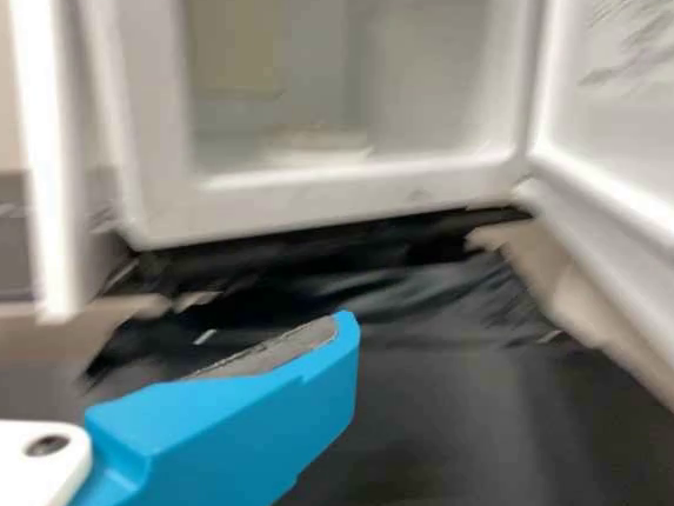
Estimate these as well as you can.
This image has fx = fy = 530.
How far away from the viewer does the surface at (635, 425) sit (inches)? 8.9 in
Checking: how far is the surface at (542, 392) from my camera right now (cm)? 24.6 cm
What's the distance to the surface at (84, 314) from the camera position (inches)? 13.5 in
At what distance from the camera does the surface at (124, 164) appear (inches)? 10.9 in
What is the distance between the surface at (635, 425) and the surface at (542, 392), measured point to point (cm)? 3.9 cm
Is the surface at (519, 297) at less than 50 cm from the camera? yes
